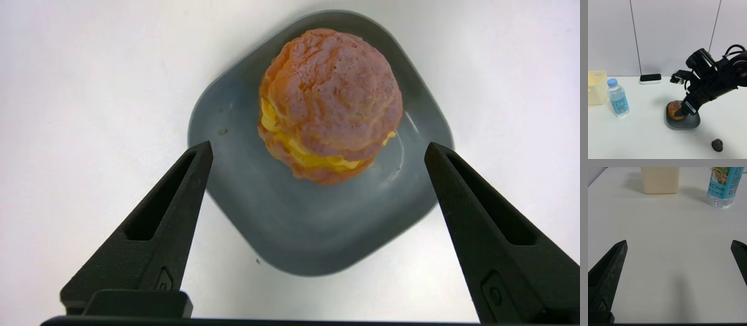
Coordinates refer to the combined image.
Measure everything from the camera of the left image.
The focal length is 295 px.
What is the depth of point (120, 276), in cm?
6.3
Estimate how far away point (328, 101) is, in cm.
13.4
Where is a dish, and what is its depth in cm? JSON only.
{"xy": [317, 240], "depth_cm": 20.2}
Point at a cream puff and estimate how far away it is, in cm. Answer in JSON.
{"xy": [330, 105], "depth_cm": 13.4}
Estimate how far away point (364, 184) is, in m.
0.196
